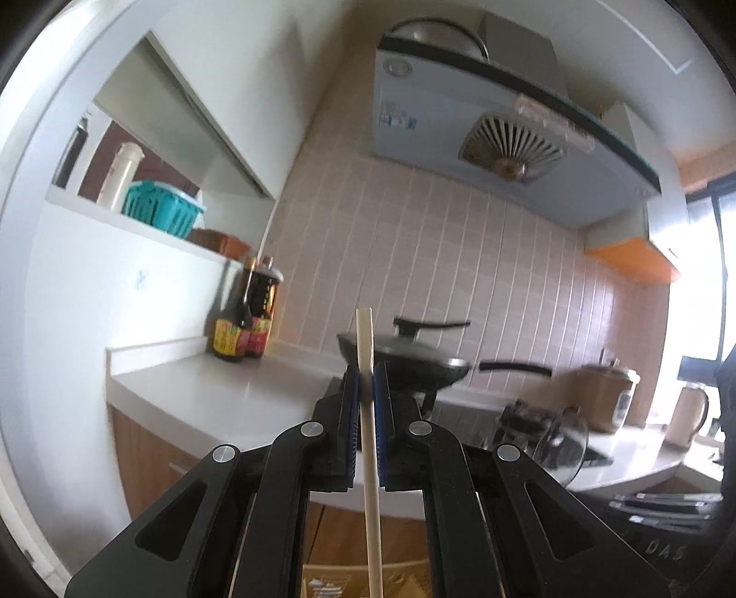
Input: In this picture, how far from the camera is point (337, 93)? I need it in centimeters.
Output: 92.3
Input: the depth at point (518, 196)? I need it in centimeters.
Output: 89.8
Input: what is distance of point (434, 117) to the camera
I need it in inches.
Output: 25.7
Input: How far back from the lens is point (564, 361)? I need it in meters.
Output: 0.915
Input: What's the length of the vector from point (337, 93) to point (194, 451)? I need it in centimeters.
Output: 124.6
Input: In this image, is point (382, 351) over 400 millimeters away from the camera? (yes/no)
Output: yes
